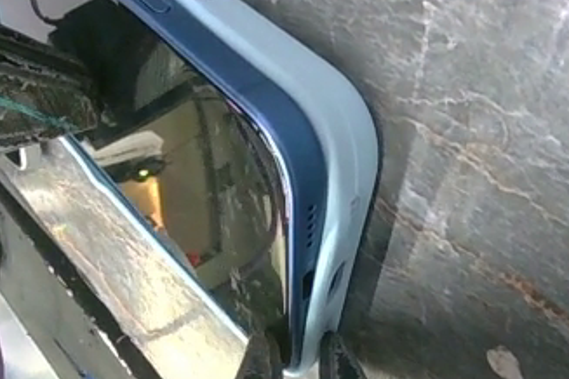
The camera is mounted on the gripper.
Operator: Find the depth of the phone seen at column 237, row 143. Round it. Reply in plain English.
Robot: In this image, the depth of the phone seen at column 237, row 143 is roughly 12 cm.
Operator: For alignment with the phone seen at column 237, row 143, is a left correction of the hand required? (yes/no)
Robot: Yes
